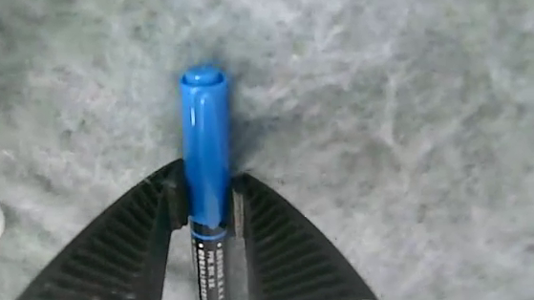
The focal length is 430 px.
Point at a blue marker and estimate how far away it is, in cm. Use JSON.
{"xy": [203, 85], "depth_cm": 10.5}
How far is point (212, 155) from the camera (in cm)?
11.4
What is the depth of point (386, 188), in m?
0.122
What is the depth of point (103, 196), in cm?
12.5
